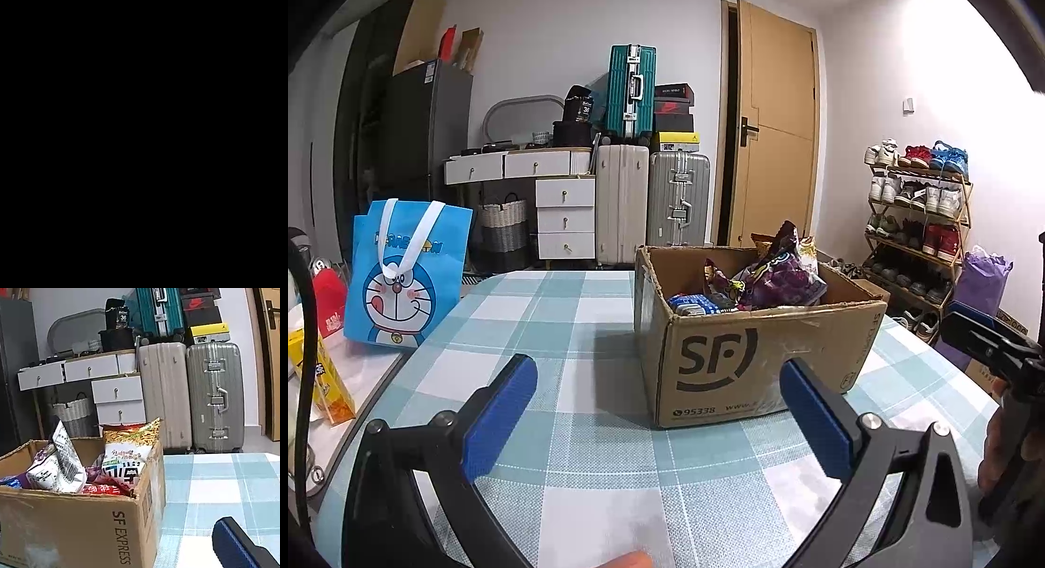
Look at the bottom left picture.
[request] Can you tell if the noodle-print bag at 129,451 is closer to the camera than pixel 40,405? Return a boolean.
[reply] True
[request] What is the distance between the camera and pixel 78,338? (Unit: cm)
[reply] 209.9cm
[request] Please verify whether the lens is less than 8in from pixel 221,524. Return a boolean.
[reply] True
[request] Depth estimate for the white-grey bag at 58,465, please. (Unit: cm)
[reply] 22.3cm
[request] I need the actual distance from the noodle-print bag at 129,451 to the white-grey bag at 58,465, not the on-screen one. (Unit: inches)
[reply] 2.8in
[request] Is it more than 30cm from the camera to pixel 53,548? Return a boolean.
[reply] False
